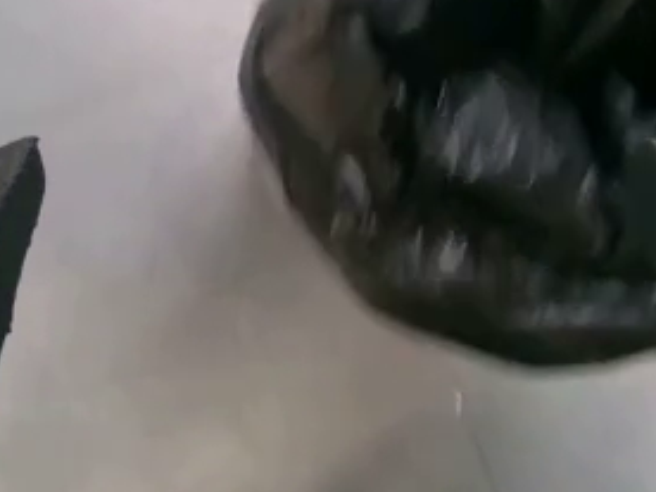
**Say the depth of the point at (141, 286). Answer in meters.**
0.465 m

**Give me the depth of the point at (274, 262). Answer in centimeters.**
48.6 cm

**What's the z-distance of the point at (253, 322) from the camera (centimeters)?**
48.2 cm

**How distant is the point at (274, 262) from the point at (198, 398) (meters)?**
0.094 m

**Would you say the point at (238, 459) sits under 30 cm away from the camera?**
No

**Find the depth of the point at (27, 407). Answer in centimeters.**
45.6 cm

